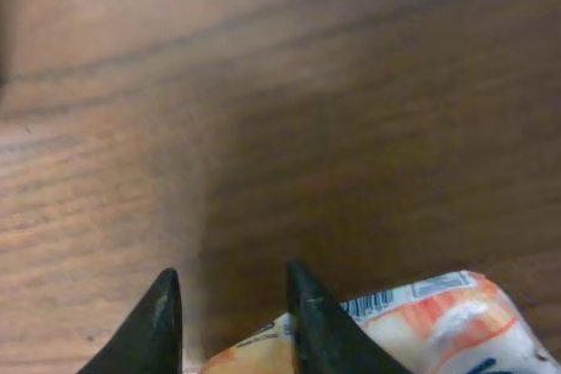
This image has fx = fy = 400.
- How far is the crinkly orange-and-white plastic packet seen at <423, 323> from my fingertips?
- Roughly 4.7cm
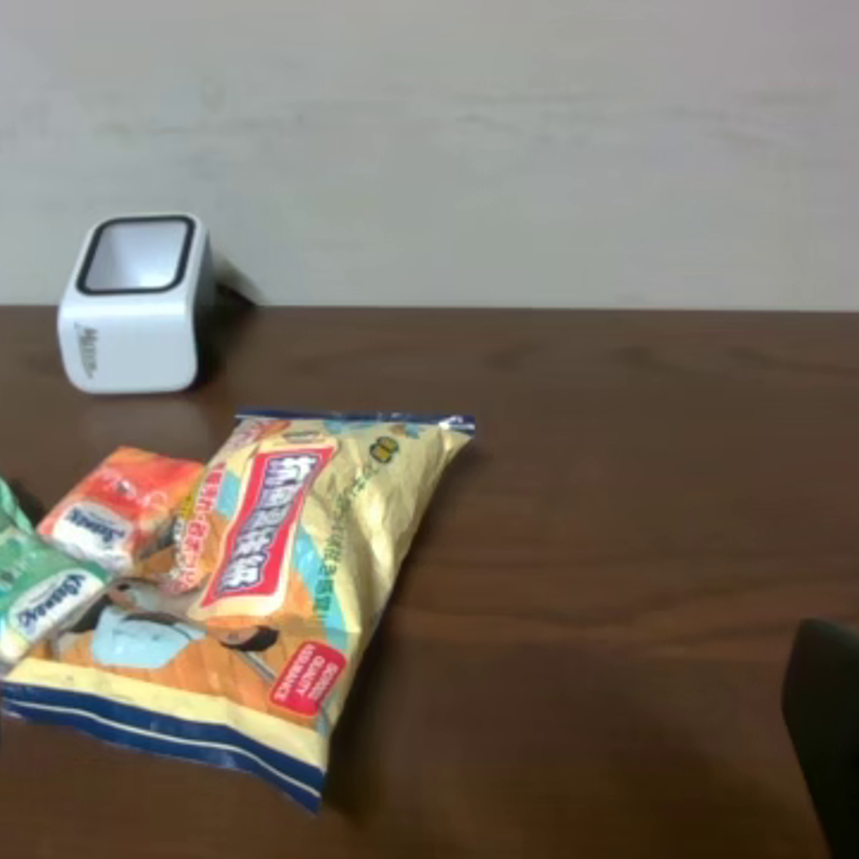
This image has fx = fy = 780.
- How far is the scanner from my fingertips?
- Roughly 43.4cm
